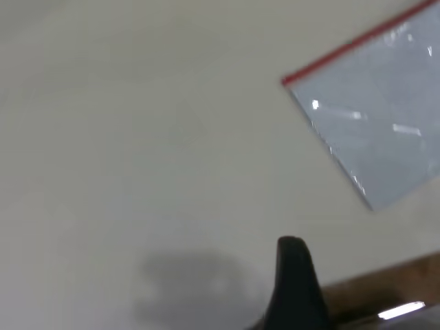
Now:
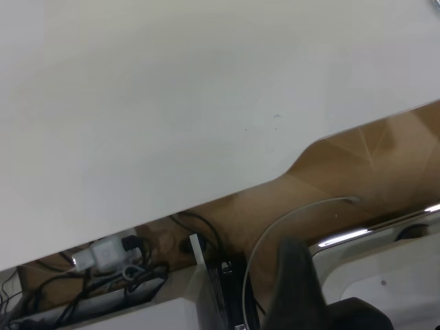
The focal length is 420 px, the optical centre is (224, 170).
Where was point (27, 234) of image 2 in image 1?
out of view
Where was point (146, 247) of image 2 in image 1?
out of view
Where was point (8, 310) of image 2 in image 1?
out of view
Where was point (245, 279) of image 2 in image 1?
out of view
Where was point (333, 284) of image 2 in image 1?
out of view
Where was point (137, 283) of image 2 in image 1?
out of view
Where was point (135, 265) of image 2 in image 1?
out of view
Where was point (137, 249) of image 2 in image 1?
out of view
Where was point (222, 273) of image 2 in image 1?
out of view
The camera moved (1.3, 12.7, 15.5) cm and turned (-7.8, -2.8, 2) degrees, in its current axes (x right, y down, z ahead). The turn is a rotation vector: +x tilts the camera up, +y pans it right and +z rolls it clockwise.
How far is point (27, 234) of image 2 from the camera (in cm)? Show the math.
In image 1: out of view, so can't triangulate
Estimated depth ≈ 41.5 cm
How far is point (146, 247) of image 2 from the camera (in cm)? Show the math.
In image 1: out of view, so can't triangulate
Estimated depth ≈ 107.3 cm
